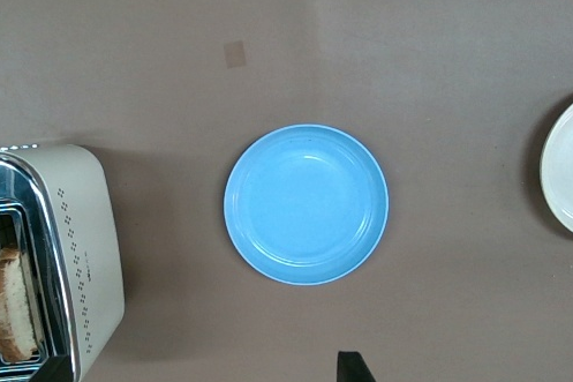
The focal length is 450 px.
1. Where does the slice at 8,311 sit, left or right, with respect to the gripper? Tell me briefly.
The slice at 8,311? left.
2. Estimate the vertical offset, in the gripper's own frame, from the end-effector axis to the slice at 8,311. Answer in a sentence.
In gripper coordinates, the vertical correction needed to align with the slice at 8,311 is 5.3 centimetres down.
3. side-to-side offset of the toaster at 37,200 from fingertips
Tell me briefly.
Around 16.3 centimetres left.
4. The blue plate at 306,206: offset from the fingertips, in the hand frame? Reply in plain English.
9.6 centimetres right, 1.3 centimetres up and 39.8 centimetres forward in the gripper frame.
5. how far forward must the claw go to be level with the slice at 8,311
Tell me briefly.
About 20.3 centimetres along the axis.
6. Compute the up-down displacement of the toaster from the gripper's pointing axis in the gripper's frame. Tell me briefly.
3.7 centimetres up in the wrist view.
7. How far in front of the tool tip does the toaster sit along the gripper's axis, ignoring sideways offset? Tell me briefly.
22.7 centimetres more.
